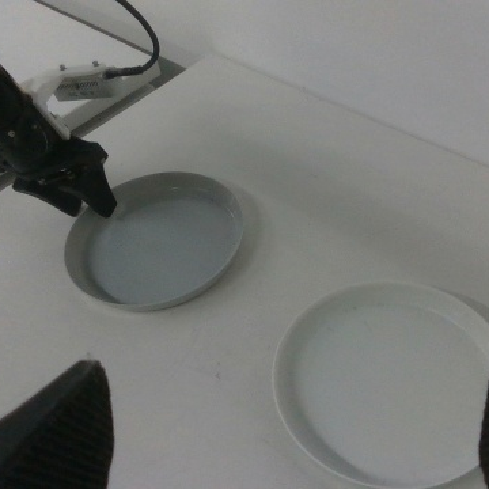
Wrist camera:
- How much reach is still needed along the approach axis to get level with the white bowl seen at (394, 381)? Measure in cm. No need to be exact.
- Around 33 centimetres.
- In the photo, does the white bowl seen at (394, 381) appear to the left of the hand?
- No.
